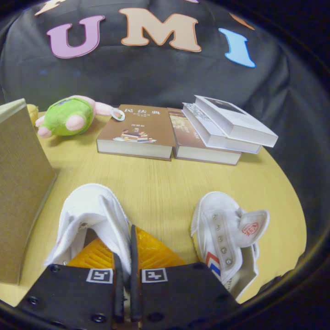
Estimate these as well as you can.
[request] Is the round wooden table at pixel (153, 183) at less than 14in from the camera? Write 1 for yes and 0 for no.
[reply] 1
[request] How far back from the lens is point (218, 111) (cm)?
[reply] 33.6cm
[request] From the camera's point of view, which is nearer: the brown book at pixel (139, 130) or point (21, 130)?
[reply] Point (21, 130)
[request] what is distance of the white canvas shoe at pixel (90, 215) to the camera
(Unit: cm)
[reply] 10.2cm
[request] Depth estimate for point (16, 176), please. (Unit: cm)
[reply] 11.4cm
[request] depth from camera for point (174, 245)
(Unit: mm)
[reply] 180mm
